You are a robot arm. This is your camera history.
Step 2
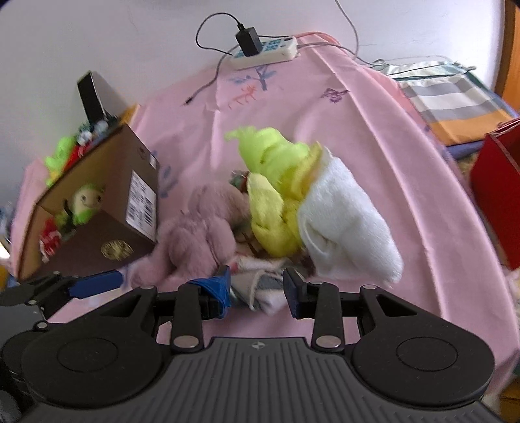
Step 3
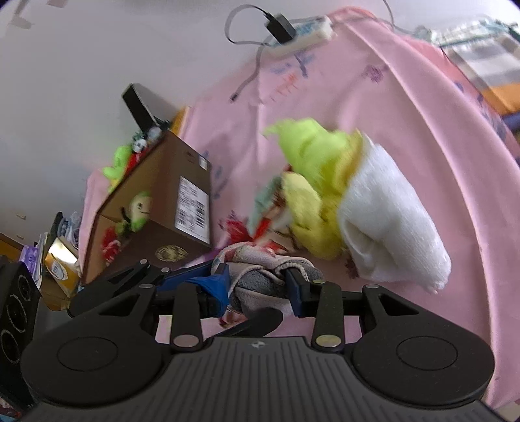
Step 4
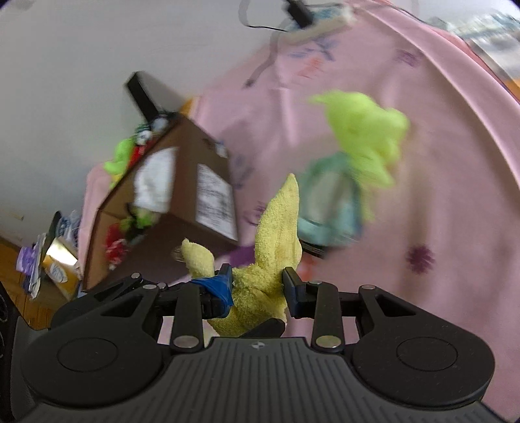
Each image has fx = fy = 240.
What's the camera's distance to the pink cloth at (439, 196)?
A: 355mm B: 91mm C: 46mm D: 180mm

D: 180mm

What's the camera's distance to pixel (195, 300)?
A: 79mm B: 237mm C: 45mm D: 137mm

A: 79mm

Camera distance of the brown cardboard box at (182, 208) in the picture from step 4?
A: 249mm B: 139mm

A: 249mm

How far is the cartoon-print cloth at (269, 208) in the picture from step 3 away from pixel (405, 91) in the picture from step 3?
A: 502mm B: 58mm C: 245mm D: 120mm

C: 245mm

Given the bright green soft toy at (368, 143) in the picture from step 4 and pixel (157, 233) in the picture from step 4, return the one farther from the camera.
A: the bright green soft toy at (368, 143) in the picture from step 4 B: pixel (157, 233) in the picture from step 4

B: pixel (157, 233) in the picture from step 4

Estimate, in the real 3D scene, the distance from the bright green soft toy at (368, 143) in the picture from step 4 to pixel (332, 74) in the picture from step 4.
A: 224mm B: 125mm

A: 224mm

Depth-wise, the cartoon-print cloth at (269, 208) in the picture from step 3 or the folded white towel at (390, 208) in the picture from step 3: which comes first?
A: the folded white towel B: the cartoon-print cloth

A: the folded white towel

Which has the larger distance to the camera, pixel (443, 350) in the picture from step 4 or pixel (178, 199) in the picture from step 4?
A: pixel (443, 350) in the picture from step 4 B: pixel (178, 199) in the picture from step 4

B: pixel (178, 199) in the picture from step 4

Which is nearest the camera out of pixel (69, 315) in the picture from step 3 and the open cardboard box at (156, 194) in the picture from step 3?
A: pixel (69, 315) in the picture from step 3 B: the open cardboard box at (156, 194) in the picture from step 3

A: pixel (69, 315) in the picture from step 3

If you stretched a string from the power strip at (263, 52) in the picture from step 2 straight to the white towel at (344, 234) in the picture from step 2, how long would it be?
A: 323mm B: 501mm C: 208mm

B: 501mm

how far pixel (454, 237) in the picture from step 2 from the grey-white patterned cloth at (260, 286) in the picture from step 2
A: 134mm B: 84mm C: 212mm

C: 212mm

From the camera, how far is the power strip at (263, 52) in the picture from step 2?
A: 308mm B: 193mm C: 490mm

C: 490mm

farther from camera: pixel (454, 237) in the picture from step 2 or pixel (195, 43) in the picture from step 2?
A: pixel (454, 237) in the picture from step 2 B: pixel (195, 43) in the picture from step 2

B: pixel (195, 43) in the picture from step 2

